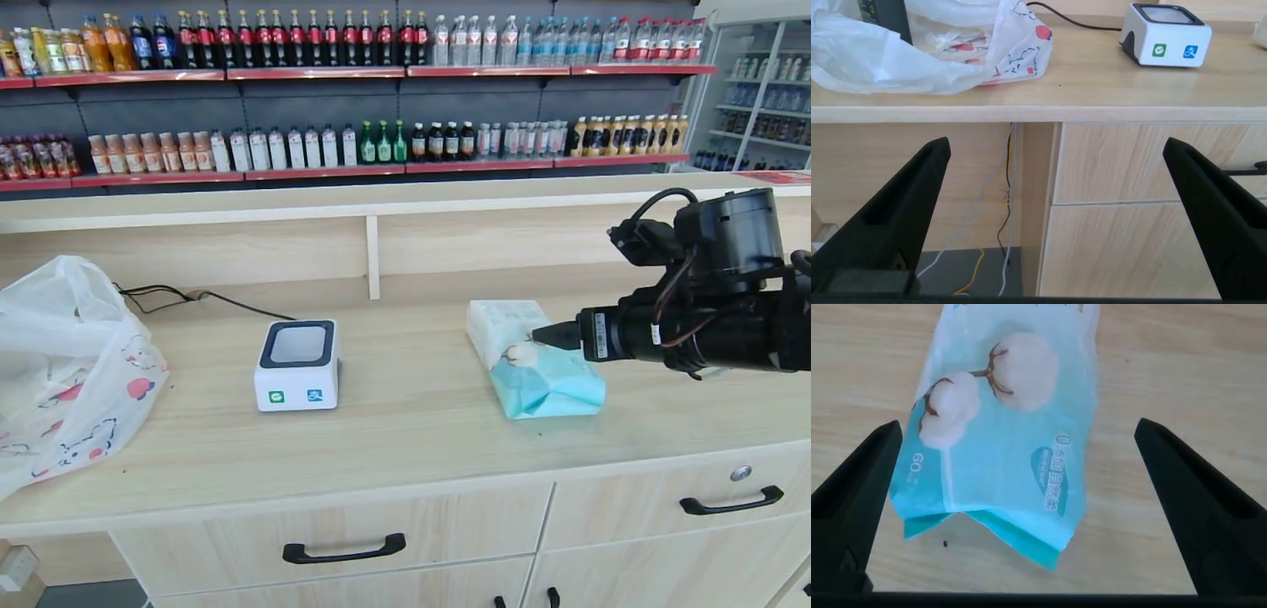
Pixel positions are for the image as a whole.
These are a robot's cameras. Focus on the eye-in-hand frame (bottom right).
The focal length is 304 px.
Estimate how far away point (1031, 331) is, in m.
0.180
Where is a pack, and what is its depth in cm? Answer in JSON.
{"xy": [1000, 414], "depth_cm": 16.7}
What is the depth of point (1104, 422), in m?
0.223
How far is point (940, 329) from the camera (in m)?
0.192
